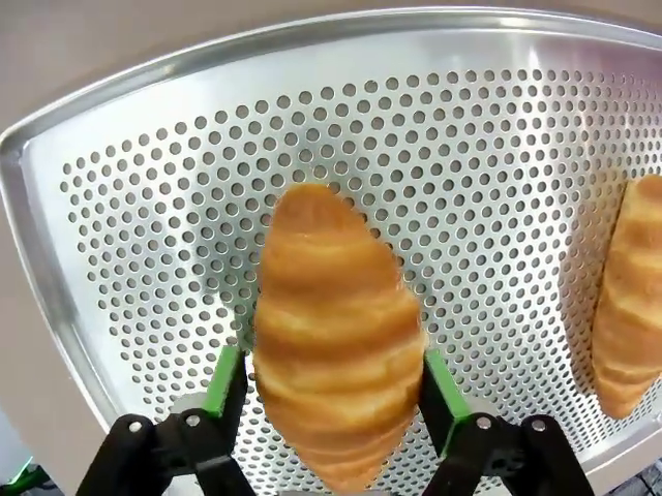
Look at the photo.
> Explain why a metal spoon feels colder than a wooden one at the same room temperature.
Metal conducts heat away from your hand faster than wood does.
> The spot at pixel (460, 472) or the spot at pixel (240, 432): which one is farther away from the camera?
The spot at pixel (240, 432).
> Okay, the perforated metal tray near (156, 206) versus the spot at pixel (331, 224): which one's closer to the camera?
The spot at pixel (331, 224).
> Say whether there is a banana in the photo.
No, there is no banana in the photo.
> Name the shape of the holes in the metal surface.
Round
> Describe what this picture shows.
A gripper with black and green fingers is positioned around a golden-brown, ridged bread roll on a perforated metal tray, with another roll partly visible at the right.
> is the bread near (337, 319) closer than 10 inches to the camera
Yes.
> The spot at pixel (478, 194) is how far from the camera? Give it in inches.
~5.7 inches.
